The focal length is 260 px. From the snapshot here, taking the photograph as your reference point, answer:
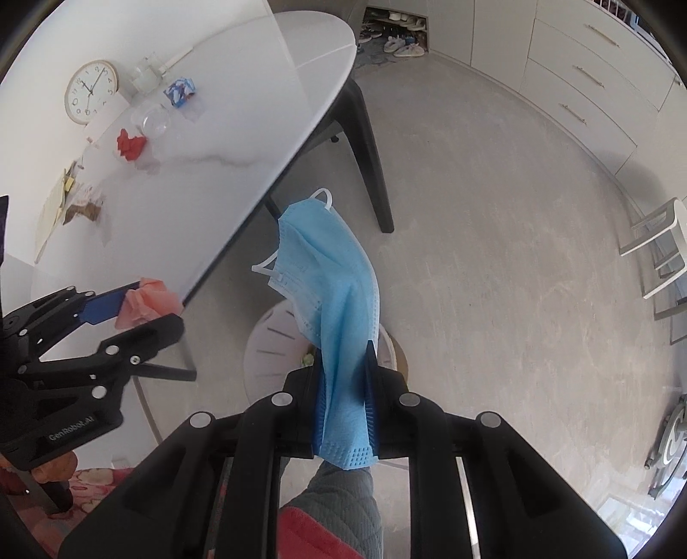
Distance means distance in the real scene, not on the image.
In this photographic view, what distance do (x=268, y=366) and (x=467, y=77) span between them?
1.948 meters

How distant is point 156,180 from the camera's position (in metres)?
0.282

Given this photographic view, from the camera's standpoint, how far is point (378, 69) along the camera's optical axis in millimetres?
1365

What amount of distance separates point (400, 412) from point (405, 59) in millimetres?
2144

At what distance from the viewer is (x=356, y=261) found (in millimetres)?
132

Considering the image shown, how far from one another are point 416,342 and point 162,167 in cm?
85.7

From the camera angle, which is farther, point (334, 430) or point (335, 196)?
point (335, 196)

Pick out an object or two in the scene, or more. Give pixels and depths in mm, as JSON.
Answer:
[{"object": "blue mask", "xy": [331, 275], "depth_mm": 125}]

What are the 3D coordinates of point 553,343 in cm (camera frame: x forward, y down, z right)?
(74.8, 22.7, 79.7)

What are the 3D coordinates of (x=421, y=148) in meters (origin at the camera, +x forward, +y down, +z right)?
(1.093, -0.637, 0.369)

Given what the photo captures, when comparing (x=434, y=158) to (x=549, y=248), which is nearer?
(x=549, y=248)

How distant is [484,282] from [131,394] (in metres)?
1.807

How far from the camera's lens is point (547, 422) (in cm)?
66.7

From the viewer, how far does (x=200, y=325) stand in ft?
3.489

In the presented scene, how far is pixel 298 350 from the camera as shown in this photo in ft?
1.838

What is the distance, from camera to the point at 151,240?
247 mm

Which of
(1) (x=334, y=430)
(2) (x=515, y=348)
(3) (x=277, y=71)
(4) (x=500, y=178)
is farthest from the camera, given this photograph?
(4) (x=500, y=178)

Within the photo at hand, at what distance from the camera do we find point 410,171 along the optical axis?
106.5cm
